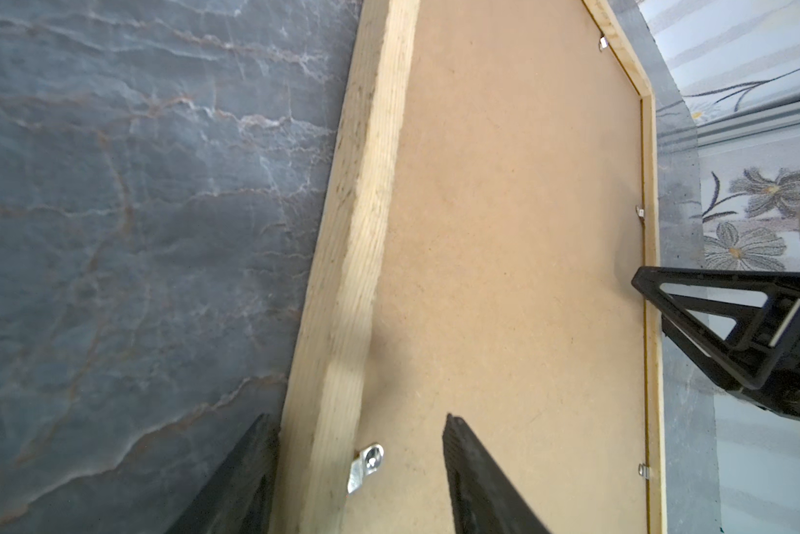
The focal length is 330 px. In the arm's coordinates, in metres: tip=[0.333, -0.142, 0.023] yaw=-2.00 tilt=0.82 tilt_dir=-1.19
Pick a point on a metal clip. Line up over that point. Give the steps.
Metal clip: at (367, 465)
Spot straight below the gripper: (355, 432)
Gap right in the picture ≈ 0.014 m
Gap up in the picture ≈ -0.017 m
Picture right, in the arm's axes = (cos(yaw), sin(yaw)) = (cos(-2.00), sin(-2.00)) = (-0.416, -0.909)
Picture up, in the arm's axes = (-sin(yaw), cos(yaw)) = (0.909, -0.416)
Move = gap right × picture right + gap up × picture up = 0.014 × (-0.416, -0.909) + (-0.017) × (0.909, -0.416) = (-0.021, -0.006) m
Goal = tip + move = (0.333, -0.142) + (-0.021, -0.006) = (0.312, -0.148) m
Length of the move = √((-0.021)² + (-0.006)²) = 0.022 m
Lined up before the move (within 0.02 m)? 0.022 ≥ 0.02, so no
